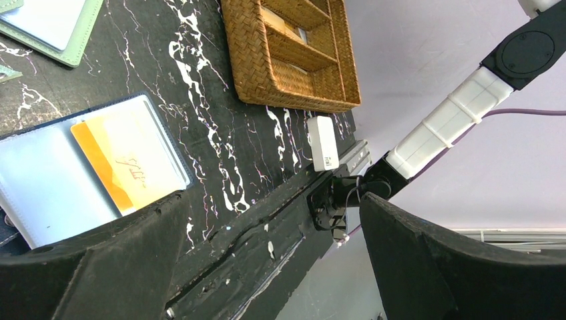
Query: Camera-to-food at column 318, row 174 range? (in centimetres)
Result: I'd need a view that shows the food, and this one doesn't.
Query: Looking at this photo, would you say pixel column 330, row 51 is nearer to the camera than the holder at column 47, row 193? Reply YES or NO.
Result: NO.
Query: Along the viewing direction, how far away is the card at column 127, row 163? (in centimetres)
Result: 23.5 cm.
